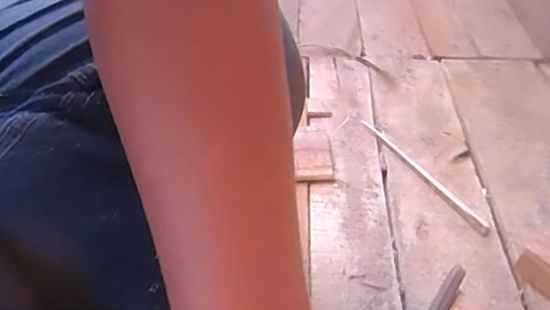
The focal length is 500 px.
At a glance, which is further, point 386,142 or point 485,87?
point 485,87

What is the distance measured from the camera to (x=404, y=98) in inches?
22.91

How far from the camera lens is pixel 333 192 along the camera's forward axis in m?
0.472

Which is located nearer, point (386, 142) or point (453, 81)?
point (386, 142)

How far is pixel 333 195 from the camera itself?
1.541 ft

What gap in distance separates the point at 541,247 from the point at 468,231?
0.215 ft

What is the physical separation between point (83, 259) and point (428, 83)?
497 millimetres

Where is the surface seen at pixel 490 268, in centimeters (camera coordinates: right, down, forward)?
(17.8, 9.4, 41.1)

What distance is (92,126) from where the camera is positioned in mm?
212

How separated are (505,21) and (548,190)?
0.309 meters

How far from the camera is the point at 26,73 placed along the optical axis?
22.4 centimetres

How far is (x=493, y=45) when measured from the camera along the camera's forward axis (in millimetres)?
656

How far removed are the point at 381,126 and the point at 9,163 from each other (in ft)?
1.342

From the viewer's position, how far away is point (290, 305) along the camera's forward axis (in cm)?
17.9

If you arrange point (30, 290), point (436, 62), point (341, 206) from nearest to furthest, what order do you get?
point (30, 290) → point (341, 206) → point (436, 62)

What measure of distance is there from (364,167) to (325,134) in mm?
56

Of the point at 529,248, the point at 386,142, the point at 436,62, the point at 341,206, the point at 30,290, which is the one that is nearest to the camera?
the point at 30,290

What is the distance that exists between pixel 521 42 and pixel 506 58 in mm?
37

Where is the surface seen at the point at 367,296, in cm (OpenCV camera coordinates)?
(7.3, 11.1, 39.1)

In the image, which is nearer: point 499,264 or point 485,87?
point 499,264

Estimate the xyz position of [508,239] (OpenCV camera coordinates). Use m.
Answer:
(0.203, 0.073, 0.430)

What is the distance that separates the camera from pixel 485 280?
402mm

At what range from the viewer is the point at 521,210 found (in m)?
0.451
